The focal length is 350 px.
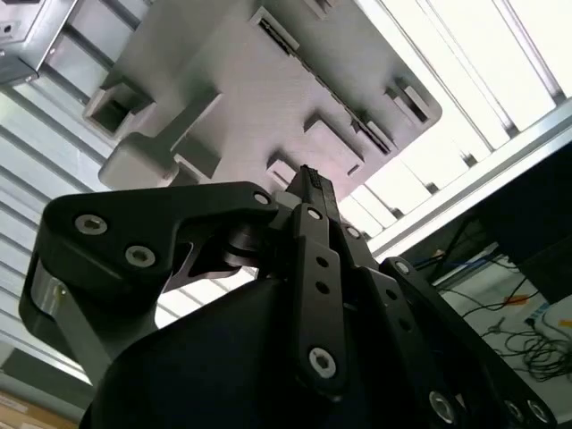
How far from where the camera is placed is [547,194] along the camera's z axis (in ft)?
3.240

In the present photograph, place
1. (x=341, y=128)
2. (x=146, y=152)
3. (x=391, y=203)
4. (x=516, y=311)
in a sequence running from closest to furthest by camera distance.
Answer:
(x=146, y=152) → (x=341, y=128) → (x=391, y=203) → (x=516, y=311)

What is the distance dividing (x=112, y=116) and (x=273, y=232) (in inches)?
8.72

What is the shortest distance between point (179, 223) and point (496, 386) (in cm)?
8.4

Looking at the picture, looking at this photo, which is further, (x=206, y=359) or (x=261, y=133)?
(x=261, y=133)

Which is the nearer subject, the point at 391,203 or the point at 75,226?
the point at 75,226

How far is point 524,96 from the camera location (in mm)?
280

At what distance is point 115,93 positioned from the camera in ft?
0.888

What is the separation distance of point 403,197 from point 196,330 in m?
0.300

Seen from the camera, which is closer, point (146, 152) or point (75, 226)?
point (75, 226)

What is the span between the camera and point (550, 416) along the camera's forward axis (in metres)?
0.081

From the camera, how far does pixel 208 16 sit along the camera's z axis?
25.4cm

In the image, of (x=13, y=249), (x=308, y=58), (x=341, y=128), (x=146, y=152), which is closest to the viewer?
(x=146, y=152)

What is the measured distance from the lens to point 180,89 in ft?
0.927

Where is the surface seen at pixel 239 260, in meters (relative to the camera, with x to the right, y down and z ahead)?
(-0.014, 0.015, 0.111)

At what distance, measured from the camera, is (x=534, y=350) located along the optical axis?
4.946 feet

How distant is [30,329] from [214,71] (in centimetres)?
23.4

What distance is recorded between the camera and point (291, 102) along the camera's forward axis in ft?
0.932

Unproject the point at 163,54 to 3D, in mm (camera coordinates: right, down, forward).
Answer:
(-93, -121, 269)

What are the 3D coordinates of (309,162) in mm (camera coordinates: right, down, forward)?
(22, -44, 311)

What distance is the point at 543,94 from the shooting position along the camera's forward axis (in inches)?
10.95

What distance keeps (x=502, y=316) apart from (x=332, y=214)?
5.162 ft

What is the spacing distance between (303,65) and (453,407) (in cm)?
24.5
